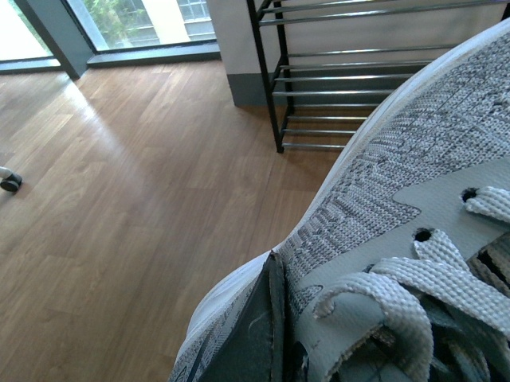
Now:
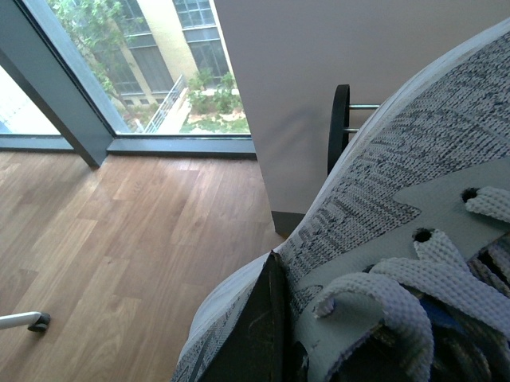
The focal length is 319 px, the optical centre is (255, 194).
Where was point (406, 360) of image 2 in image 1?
on the gripper
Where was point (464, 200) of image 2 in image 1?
on the gripper
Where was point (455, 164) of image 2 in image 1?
moved
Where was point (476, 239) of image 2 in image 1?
on the gripper
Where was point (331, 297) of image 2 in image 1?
on the gripper
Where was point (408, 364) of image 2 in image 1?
on the gripper
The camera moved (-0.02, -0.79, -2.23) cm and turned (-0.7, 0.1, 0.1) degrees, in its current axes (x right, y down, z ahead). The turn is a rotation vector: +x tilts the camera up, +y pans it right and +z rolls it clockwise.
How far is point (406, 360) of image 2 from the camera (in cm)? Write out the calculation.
Match in image 1: it moves with the camera, so can't triangulate
Depth ≈ 6.1 cm
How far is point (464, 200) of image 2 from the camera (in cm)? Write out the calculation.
Match in image 1: it moves with the camera, so can't triangulate
Depth ≈ 7.1 cm
